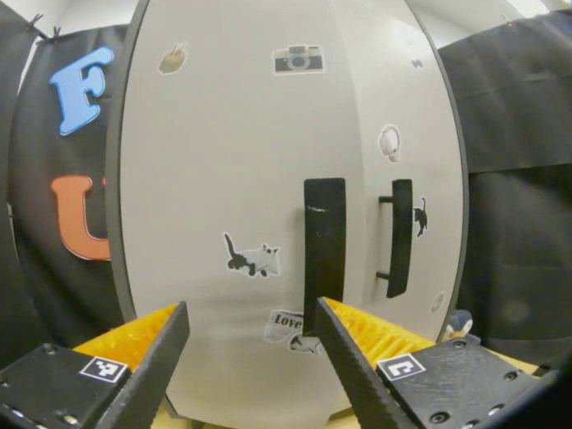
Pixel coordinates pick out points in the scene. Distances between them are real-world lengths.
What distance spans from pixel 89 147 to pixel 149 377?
0.865m

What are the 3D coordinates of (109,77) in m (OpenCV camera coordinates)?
(-0.599, -0.526, 0.627)

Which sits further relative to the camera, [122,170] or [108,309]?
[108,309]

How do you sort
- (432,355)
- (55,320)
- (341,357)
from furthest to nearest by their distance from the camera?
(55,320), (341,357), (432,355)

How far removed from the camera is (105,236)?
0.686 m

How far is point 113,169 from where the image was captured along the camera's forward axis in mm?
233

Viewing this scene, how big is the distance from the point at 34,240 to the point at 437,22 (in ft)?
6.903

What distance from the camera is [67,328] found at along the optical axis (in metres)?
0.626

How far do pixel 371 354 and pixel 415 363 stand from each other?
23 mm

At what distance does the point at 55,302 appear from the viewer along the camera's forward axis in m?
0.607

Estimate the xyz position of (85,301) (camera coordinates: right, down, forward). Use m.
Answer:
(-0.672, 0.370, 0.662)

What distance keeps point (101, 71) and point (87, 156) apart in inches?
14.22

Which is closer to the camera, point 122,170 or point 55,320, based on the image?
point 122,170

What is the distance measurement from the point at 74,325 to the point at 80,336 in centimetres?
6.2

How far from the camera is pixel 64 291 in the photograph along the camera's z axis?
2.055 ft

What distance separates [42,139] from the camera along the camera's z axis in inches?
21.84

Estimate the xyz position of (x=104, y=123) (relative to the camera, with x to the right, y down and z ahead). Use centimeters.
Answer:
(-58.5, -32.6, 64.8)

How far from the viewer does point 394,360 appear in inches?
3.05

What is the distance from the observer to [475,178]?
764 millimetres

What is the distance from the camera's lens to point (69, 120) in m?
0.595

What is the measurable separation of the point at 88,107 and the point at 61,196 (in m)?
0.355

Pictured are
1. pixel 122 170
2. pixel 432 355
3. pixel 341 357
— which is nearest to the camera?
pixel 432 355

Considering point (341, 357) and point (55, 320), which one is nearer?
point (341, 357)
